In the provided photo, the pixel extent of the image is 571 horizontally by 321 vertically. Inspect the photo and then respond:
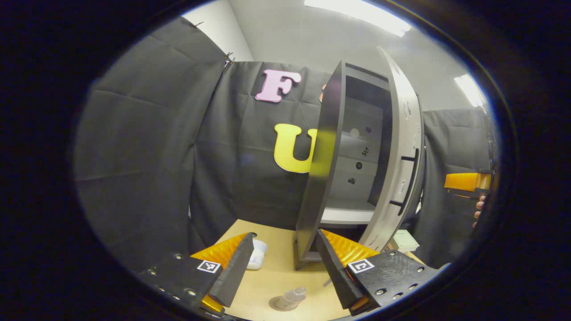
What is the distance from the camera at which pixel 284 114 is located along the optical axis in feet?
1.330

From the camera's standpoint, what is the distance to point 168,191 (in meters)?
0.300

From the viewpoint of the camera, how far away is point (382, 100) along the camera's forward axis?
0.800 feet

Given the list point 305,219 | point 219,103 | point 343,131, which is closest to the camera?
point 305,219

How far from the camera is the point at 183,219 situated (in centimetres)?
34.6

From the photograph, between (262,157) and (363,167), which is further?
(262,157)

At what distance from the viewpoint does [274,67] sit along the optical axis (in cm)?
40.6

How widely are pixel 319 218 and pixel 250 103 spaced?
40.8 cm

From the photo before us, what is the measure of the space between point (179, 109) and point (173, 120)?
0.140 ft

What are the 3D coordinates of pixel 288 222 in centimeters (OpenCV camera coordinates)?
(1.4, 21.3, 41.5)

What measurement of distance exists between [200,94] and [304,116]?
0.346 metres

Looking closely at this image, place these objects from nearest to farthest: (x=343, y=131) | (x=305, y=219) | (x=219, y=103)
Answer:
(x=305, y=219), (x=343, y=131), (x=219, y=103)

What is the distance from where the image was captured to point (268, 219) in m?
0.417

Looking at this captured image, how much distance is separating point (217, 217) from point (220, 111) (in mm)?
403

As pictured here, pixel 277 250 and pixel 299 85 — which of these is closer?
pixel 277 250

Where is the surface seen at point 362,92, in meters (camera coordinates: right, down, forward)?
(0.169, -0.173, 0.239)

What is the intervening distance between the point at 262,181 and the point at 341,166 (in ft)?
0.734

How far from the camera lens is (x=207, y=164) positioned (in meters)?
0.402

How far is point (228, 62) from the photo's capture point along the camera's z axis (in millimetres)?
407

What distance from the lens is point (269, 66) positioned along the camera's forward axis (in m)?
0.406

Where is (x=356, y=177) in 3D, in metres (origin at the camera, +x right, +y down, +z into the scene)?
(0.177, 0.041, 0.319)

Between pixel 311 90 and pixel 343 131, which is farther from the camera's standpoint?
pixel 311 90

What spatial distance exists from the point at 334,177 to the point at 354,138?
0.118 metres
